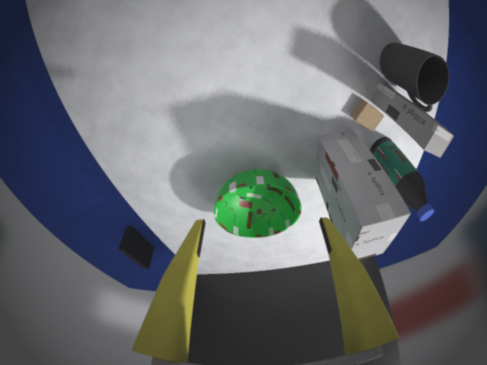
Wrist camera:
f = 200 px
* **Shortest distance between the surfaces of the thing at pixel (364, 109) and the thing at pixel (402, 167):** 46mm
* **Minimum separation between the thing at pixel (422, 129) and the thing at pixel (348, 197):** 65mm
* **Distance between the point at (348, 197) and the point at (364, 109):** 160mm
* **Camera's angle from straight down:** 44 deg
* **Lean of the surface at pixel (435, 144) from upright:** 90 deg
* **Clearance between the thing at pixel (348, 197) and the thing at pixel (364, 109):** 22mm
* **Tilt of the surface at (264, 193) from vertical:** 90 deg
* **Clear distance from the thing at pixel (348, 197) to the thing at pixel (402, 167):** 47mm
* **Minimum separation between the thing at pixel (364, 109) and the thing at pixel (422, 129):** 5mm
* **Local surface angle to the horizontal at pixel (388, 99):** 90 deg
